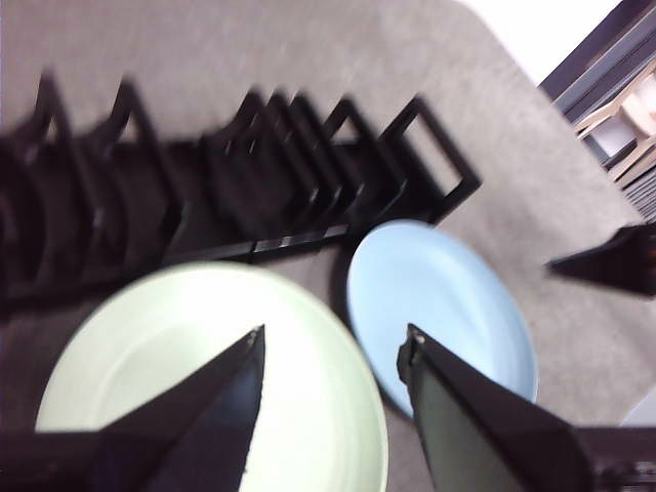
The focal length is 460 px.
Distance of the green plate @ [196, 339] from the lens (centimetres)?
31.3
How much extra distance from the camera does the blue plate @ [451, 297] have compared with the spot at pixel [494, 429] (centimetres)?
37.9
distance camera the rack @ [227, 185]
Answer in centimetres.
37.2
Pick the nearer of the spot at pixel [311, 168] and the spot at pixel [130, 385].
spot at pixel [130, 385]
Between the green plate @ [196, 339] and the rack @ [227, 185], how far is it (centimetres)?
12.7
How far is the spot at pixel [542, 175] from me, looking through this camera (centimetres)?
73.6
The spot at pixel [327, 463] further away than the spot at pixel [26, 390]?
yes
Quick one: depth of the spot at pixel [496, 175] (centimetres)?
65.7
